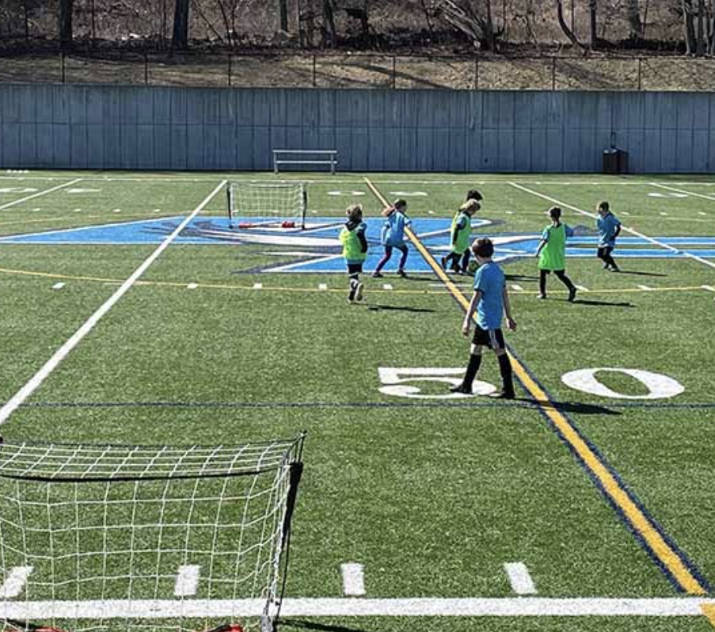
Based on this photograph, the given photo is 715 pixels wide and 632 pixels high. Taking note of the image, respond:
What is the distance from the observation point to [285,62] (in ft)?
219

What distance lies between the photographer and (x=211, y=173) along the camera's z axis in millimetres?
55735

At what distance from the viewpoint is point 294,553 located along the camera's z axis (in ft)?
28.7

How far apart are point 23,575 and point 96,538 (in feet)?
2.53

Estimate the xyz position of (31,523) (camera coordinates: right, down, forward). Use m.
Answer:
(-2.23, 1.41, 9.31)

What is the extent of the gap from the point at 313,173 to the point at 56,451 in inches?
1863

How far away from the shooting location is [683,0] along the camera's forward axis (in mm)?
69079

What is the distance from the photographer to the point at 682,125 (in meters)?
60.0

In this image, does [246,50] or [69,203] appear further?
[246,50]

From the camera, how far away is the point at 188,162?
59.6 meters

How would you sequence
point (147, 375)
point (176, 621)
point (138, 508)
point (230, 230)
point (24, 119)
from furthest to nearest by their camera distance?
point (24, 119) → point (230, 230) → point (147, 375) → point (138, 508) → point (176, 621)

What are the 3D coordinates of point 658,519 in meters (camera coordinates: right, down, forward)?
(2.13, 1.44, 9.61)

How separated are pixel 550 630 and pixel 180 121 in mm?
53856

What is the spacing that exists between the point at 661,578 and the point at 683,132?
177 ft

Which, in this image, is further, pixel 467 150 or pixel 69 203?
pixel 467 150

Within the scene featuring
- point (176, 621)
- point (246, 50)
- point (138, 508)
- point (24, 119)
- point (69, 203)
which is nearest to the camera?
point (176, 621)

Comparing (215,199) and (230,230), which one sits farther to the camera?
(215,199)

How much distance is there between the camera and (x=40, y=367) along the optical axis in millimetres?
14980

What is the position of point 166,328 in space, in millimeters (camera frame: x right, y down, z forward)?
(-2461, 159, 17636)

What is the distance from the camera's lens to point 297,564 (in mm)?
8573

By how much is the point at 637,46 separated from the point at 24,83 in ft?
105

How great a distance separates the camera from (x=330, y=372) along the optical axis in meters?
14.9

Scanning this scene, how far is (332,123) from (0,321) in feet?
141
